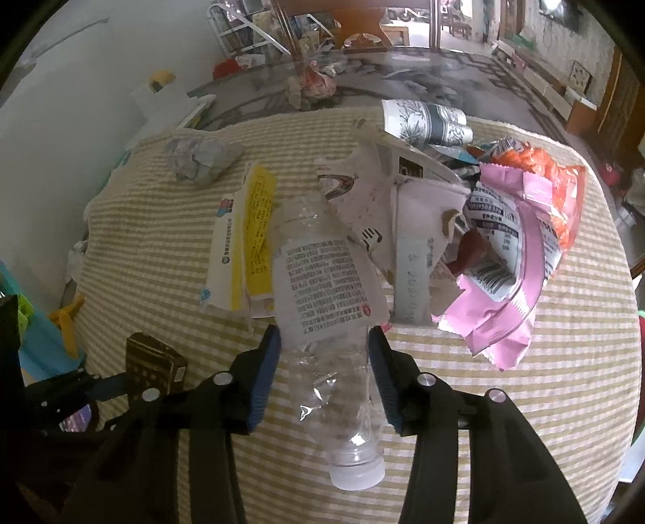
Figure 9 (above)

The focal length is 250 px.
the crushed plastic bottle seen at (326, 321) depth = 10.9 cm
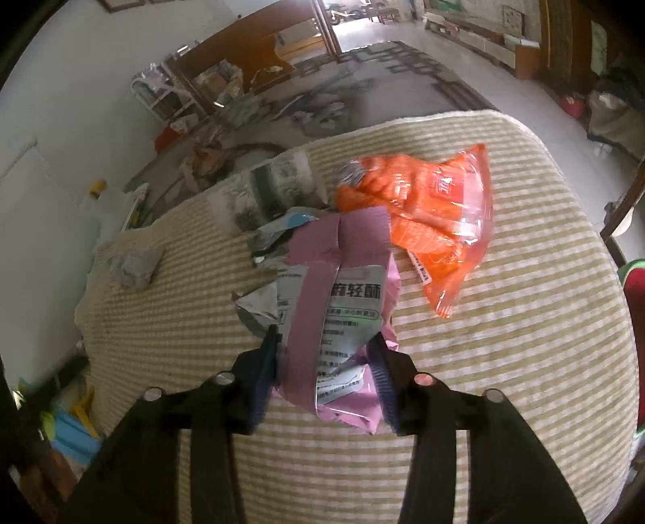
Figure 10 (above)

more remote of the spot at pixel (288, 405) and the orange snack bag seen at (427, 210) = the spot at pixel (288, 405)
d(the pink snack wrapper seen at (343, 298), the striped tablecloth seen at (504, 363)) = 11.3 cm
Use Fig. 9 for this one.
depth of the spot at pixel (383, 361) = 8.9 cm
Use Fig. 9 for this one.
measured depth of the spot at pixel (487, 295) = 9.5 cm
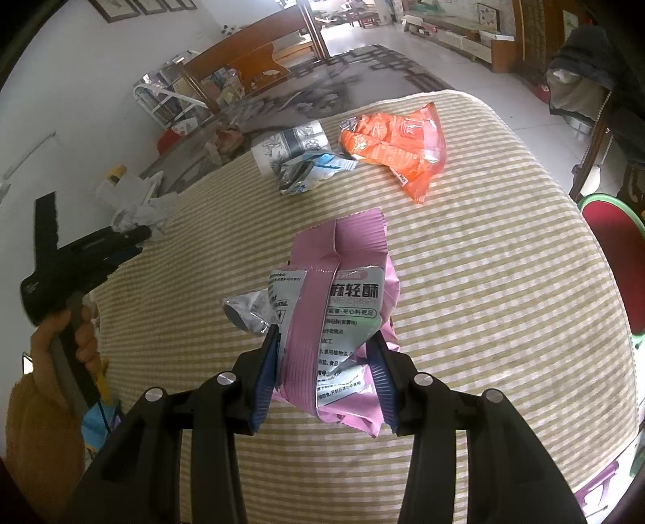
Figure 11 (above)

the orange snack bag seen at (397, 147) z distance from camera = 20.2 cm
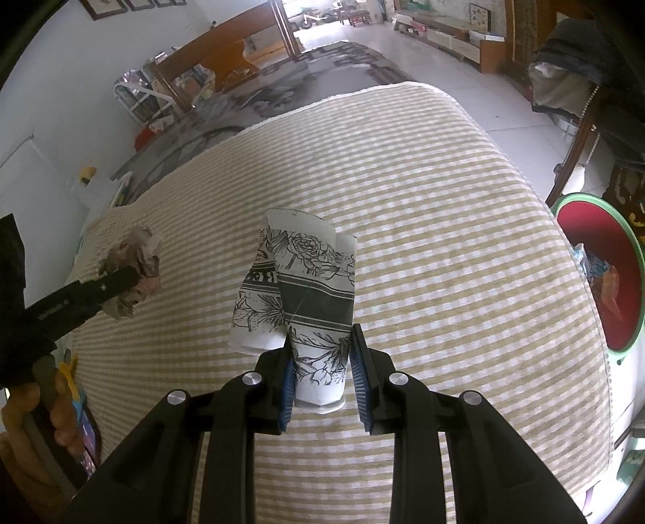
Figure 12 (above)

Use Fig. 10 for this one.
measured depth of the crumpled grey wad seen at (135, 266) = 25.1 cm
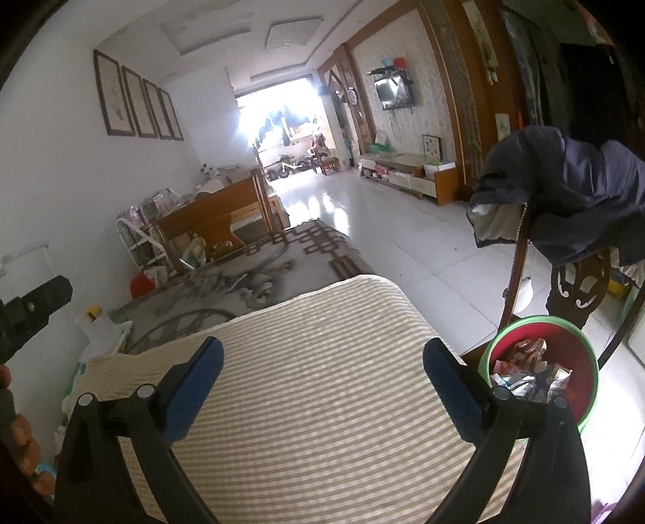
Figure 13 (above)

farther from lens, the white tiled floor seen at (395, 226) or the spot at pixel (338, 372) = the white tiled floor seen at (395, 226)
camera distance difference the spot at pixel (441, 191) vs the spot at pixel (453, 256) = 63.7 cm
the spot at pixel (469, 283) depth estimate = 133.3 cm
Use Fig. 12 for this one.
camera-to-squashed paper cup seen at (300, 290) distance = 10.1 cm
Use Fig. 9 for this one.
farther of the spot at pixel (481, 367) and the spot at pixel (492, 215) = the spot at pixel (481, 367)
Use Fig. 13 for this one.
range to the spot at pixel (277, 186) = 475.3 cm
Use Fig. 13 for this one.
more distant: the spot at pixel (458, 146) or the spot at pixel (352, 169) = the spot at pixel (352, 169)
